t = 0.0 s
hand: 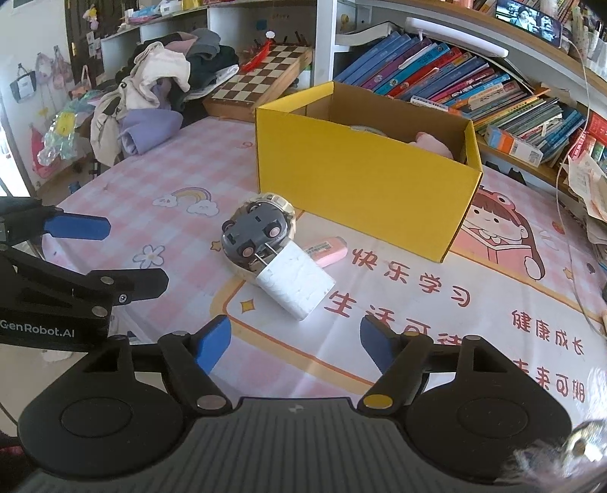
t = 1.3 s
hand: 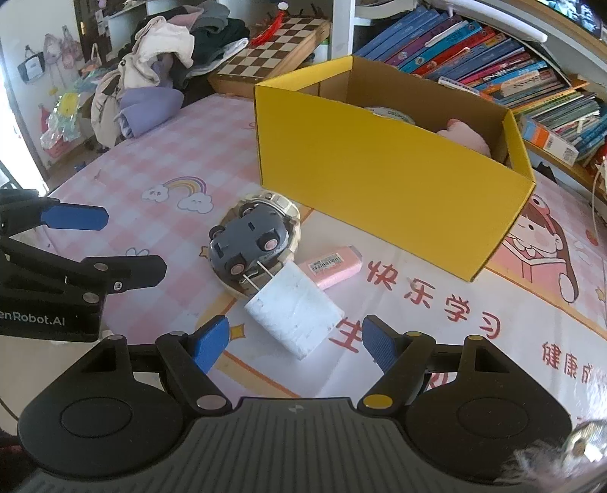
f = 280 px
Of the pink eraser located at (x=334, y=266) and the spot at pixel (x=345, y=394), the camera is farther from the pink eraser located at (x=334, y=266).
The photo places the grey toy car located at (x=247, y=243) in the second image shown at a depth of 20 cm.
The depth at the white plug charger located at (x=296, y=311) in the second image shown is 17 cm.
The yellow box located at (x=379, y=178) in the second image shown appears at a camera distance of 21 cm.
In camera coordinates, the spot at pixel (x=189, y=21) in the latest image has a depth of 46 cm.
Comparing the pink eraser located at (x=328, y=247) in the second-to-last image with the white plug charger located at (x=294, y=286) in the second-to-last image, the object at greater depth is the pink eraser.
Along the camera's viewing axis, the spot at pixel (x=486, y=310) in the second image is 21 cm out.
